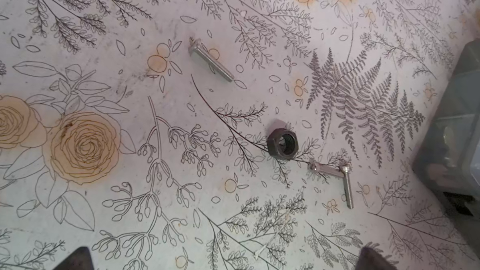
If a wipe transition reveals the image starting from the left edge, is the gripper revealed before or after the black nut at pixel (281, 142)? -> Before.
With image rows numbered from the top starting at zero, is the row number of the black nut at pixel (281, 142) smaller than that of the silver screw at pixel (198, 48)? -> No.
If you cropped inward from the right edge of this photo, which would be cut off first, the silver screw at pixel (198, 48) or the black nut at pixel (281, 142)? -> The black nut.
